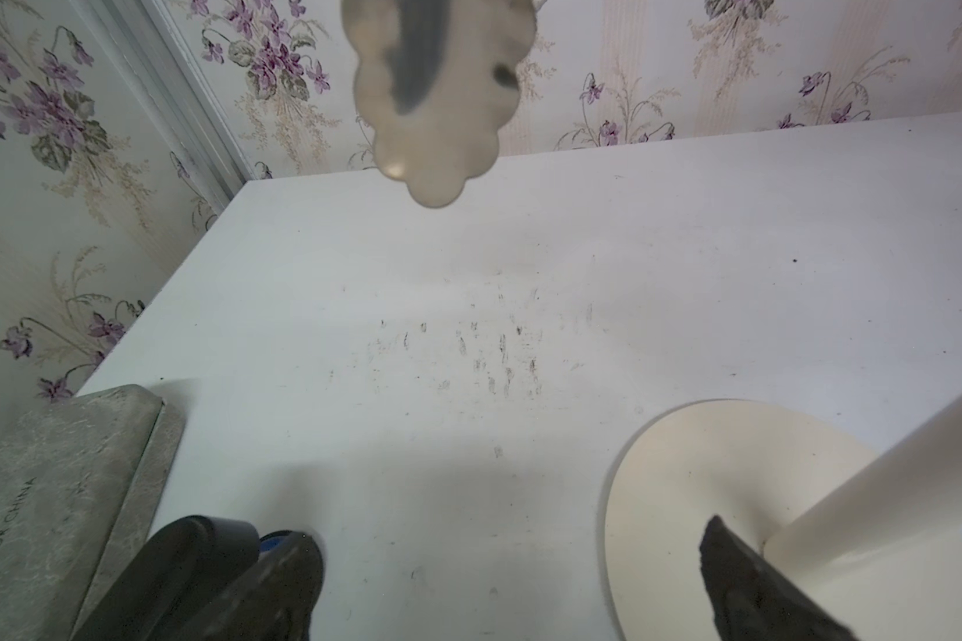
| the grey block L/R of the fingertips | left |
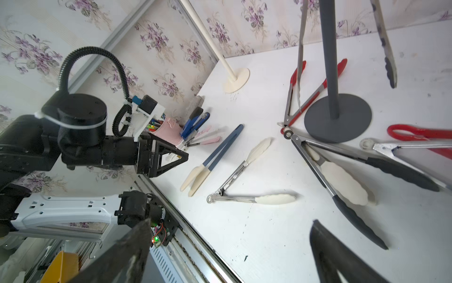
| the dark grey disc-based pole rack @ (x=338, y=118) L/R of the fingertips | right |
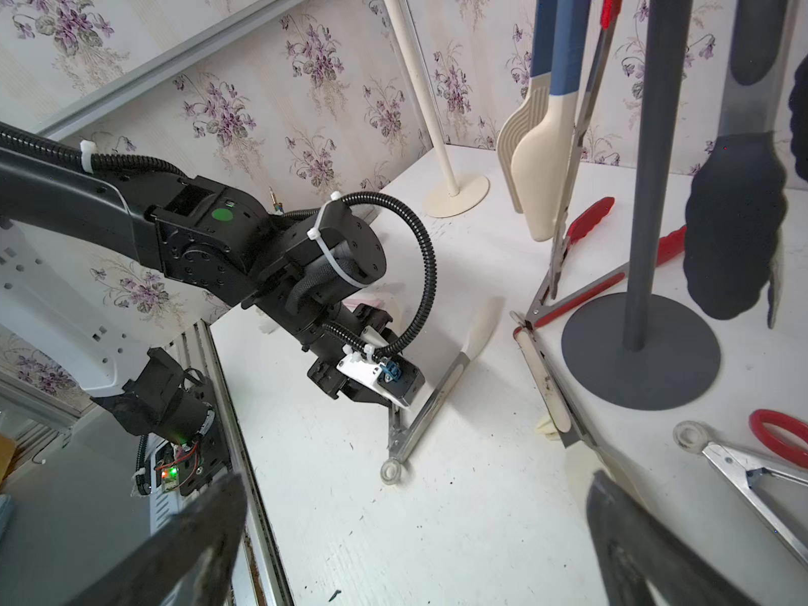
| the dark grey disc-based pole rack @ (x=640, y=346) L/R of the fingertips | right |
